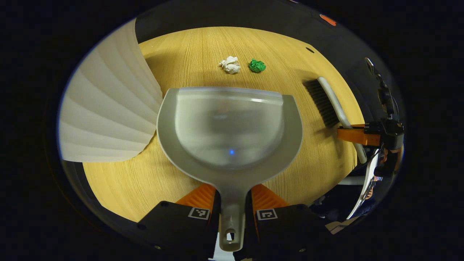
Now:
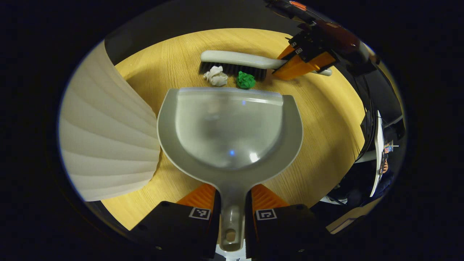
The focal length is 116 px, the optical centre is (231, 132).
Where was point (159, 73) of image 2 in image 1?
[176, 58]
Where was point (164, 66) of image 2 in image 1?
[181, 52]
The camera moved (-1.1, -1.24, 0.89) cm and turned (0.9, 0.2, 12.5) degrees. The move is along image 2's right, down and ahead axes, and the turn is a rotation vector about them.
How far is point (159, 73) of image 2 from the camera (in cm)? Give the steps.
Match in image 1: (176, 58)
Lens distortion: too large to triangulate
Depth by eye: about 20.2 cm
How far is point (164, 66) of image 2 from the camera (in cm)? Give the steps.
Match in image 1: (181, 52)
Lens distortion: too large to triangulate
Depth by eye: about 21.0 cm
